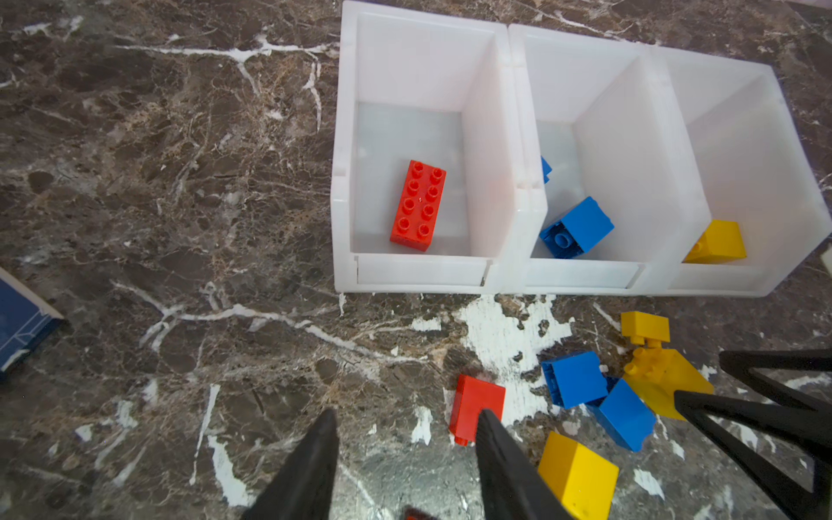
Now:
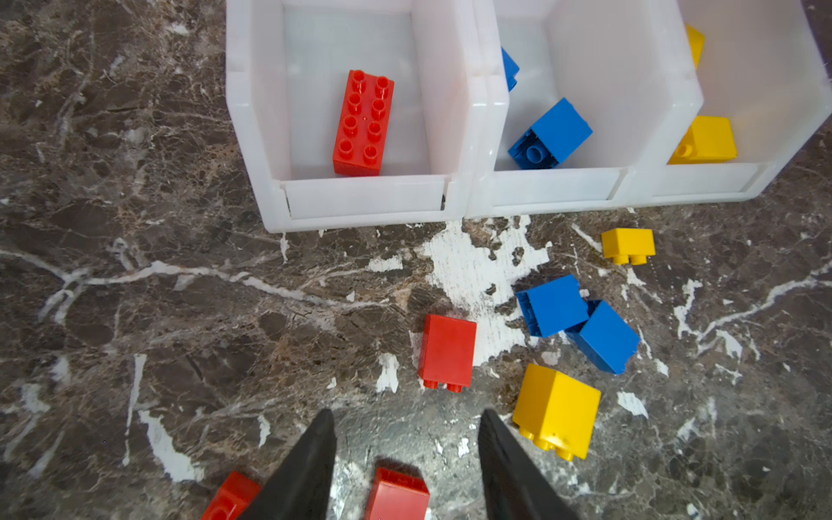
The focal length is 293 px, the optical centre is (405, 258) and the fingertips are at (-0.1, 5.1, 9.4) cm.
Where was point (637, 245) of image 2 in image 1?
[653, 331]
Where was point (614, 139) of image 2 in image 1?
[633, 236]
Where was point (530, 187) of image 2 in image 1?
[559, 273]
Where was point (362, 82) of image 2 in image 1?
[421, 171]
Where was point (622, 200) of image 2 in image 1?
[639, 289]
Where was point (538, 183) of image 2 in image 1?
[567, 270]
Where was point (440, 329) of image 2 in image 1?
[472, 391]
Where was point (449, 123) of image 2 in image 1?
[492, 214]
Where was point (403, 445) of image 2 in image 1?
[432, 497]
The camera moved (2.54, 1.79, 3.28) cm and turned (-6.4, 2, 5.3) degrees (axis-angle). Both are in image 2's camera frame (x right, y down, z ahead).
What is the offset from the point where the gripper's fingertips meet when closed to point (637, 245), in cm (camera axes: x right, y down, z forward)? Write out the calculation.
In image 1: (653, 331)
Lens distortion: small, but non-square pixels can throw off triangulation
Estimated depth ≈ 22.1 cm
Right of the camera = (x − centre x) × depth / focal length = (637 − 405) × 22.1 / 293 = 17.5 cm
Down from the camera = (y − centre y) × depth / focal length = (245 − 258) × 22.1 / 293 = -1.0 cm
From the fingertips = (right, down, depth) − fingertips = (17.5, -1.0, 22.1) − (-0.1, 5.1, 9.4) = (17.6, -6.1, 12.7) cm
Between the fingers? no
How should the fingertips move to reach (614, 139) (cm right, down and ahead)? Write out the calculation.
In image 1: (633, 236)
Lens distortion: small, but non-square pixels can throw off triangulation
Estimated depth ≈ 20.1 cm
Right of the camera ≈ 14.4 cm
Down from the camera ≈ -7.7 cm
From the fingertips = (right, down, depth) − fingertips = (14.4, -7.7, 20.1) − (-0.1, 5.1, 9.4) = (14.5, -12.8, 10.7) cm
Between the fingers? no
